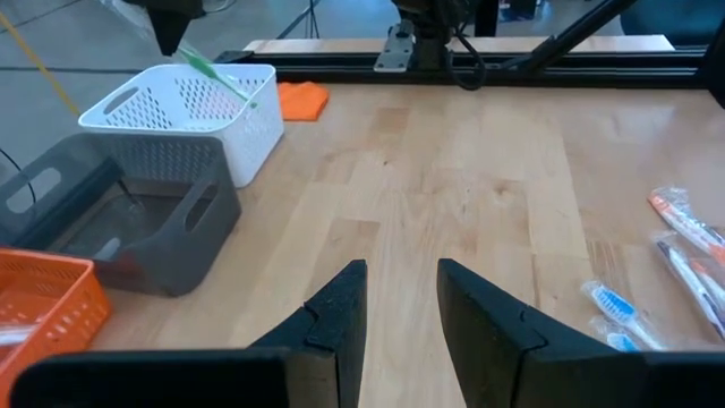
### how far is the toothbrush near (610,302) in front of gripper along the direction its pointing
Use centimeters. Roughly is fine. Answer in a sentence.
To be level with the toothbrush near (610,302), the gripper must still advance 13 centimeters.

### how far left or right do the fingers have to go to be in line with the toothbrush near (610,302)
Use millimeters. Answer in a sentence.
To be in line with the toothbrush near (610,302), the fingertips should slide 165 millimeters to the right.

